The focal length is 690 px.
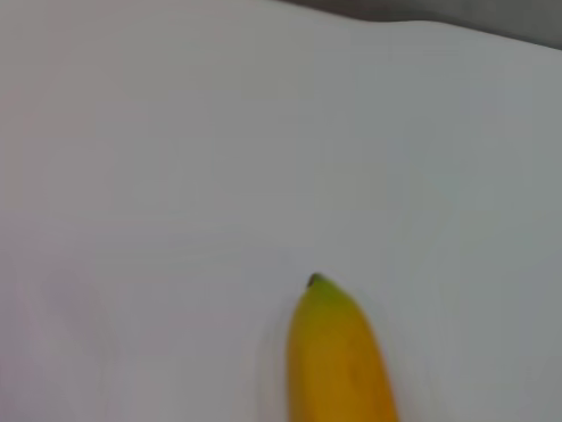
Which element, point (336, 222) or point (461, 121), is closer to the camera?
point (336, 222)

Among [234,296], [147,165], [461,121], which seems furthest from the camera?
[461,121]

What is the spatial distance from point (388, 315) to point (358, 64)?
189 millimetres

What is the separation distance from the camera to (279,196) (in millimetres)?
365

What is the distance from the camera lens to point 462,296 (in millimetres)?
339

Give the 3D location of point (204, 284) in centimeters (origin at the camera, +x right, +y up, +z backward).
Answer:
(-3.6, -3.5, -32.6)

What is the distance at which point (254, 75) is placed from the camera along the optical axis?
1.419ft

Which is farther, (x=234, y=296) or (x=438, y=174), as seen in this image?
(x=438, y=174)

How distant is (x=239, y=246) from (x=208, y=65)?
14.6 cm

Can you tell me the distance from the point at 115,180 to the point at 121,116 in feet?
0.163

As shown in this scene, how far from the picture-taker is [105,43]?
438 millimetres

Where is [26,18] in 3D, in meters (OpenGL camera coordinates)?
(-0.159, 0.121, -0.445)

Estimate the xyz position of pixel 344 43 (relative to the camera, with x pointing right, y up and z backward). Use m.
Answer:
(0.043, 0.115, -0.469)

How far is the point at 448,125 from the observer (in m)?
0.419

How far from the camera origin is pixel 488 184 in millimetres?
389

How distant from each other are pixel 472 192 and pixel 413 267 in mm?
68

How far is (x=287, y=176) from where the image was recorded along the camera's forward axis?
1.231ft

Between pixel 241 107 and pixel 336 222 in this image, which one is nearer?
pixel 336 222

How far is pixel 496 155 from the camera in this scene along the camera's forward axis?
40.7cm

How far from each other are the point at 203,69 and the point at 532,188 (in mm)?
211

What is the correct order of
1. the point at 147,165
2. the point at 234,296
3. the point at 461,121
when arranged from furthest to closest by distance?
1. the point at 461,121
2. the point at 147,165
3. the point at 234,296

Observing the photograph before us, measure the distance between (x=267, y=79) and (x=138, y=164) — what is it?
4.26 inches

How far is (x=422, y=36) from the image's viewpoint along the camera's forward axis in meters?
0.482
